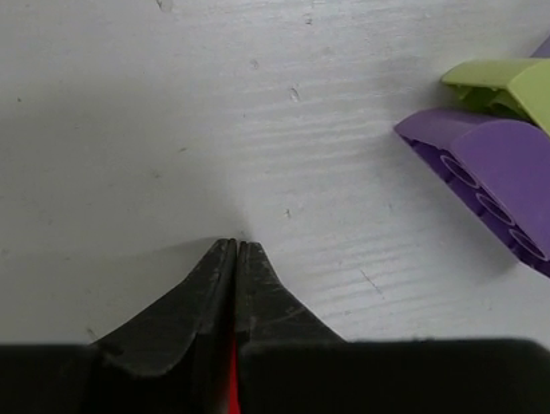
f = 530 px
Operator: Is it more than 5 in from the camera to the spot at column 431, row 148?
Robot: yes
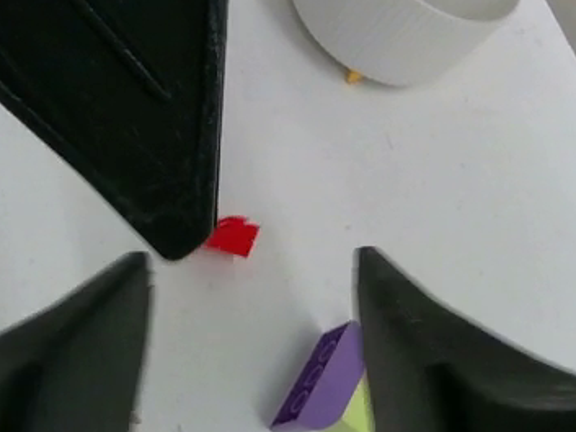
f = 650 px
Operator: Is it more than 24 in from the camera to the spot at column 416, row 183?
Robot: no
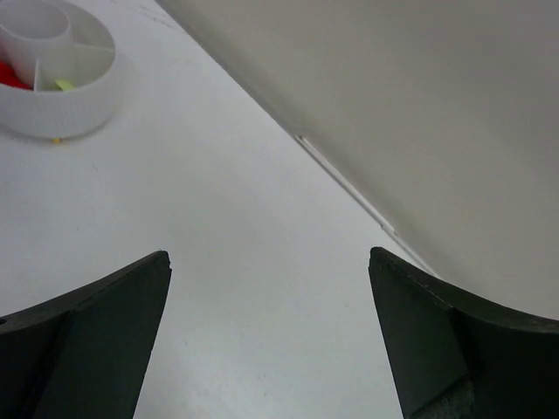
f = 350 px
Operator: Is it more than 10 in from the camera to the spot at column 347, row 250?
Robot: yes
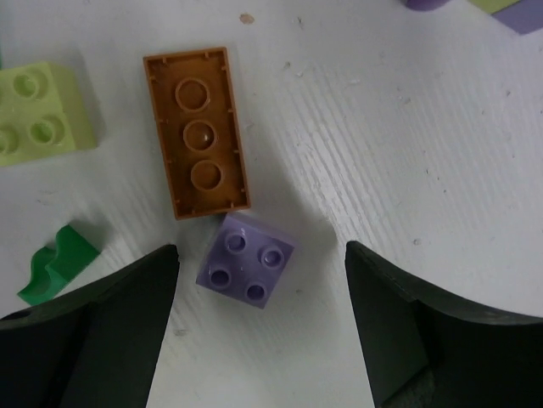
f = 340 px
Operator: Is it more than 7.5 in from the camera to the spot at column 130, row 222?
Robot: no
